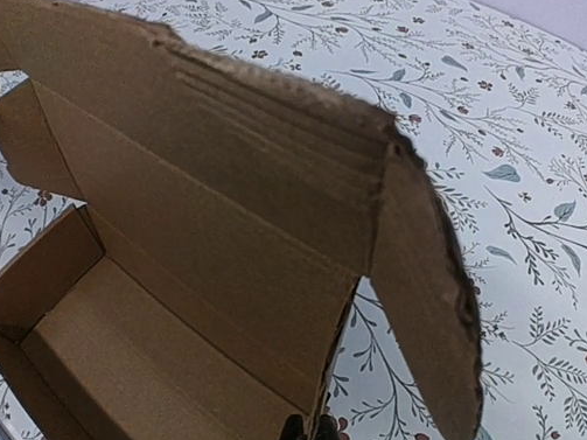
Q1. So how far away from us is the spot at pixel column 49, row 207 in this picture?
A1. Seen from the camera, the spot at pixel column 49, row 207 lies at a depth of 27.8 centimetres.

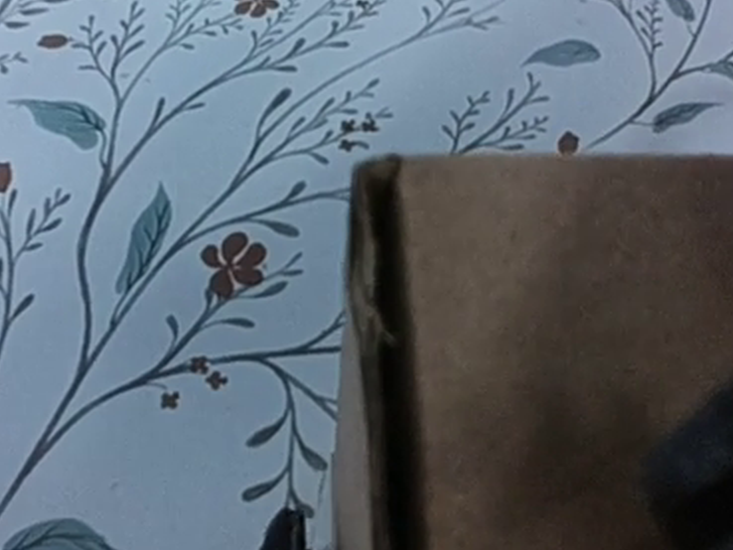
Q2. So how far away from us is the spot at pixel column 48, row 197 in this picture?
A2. Seen from the camera, the spot at pixel column 48, row 197 lies at a depth of 15.2 centimetres.

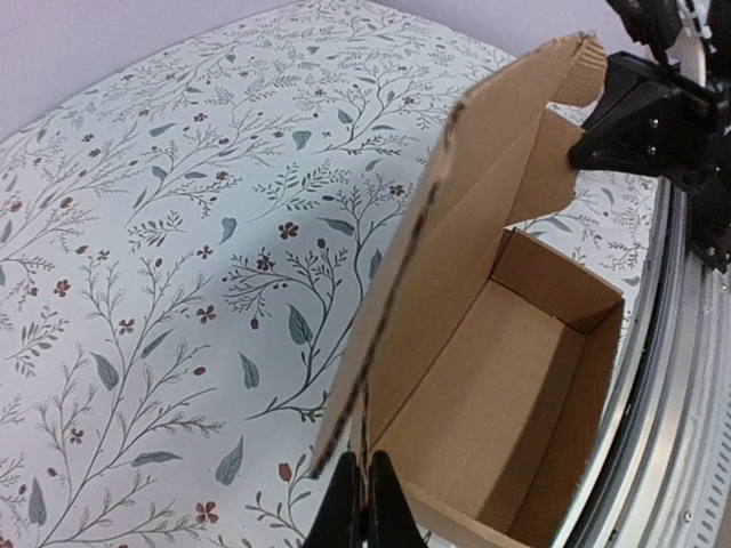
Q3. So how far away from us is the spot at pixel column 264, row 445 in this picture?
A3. Seen from the camera, the spot at pixel column 264, row 445 lies at a depth of 21.1 centimetres.

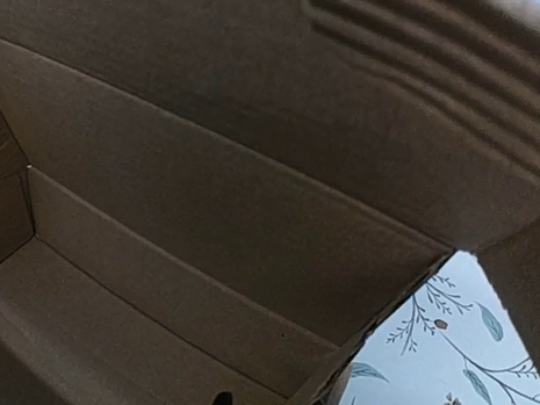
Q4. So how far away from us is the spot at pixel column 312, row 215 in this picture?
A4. Seen from the camera, the spot at pixel column 312, row 215 lies at a depth of 7.9 centimetres.

